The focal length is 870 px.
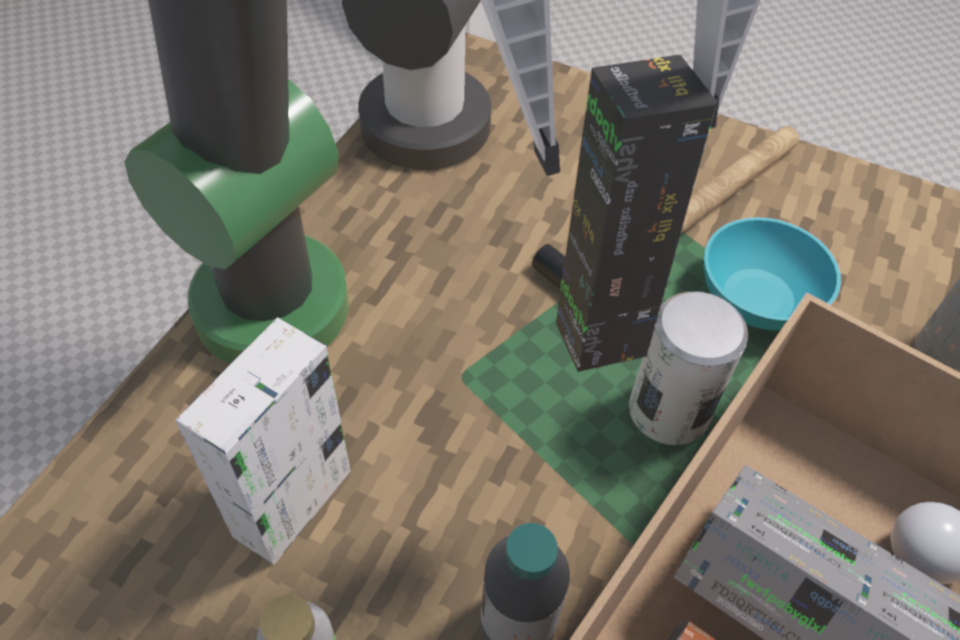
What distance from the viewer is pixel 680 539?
2.125 ft

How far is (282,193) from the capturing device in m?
0.611

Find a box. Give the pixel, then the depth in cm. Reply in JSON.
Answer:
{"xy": [269, 439], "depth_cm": 53.3}

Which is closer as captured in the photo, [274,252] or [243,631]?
[243,631]

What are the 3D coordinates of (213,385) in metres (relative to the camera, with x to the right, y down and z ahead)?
(-0.160, 0.039, 0.521)

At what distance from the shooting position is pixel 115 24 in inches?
79.42

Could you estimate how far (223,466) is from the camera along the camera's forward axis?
1.697 feet

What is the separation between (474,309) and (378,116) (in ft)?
0.793

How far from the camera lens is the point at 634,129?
369 mm

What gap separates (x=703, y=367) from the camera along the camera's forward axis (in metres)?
0.606

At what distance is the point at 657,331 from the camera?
2.033 ft

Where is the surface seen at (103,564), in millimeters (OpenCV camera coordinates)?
(-272, 177, 627)

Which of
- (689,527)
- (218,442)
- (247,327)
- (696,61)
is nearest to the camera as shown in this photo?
(696,61)

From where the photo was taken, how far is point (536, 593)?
0.515 meters

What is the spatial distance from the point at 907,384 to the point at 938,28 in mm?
1834

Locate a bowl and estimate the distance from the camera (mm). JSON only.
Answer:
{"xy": [768, 269], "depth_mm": 807}

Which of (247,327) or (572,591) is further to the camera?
(247,327)

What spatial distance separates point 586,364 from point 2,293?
1382 mm

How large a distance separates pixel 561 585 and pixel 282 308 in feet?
1.083
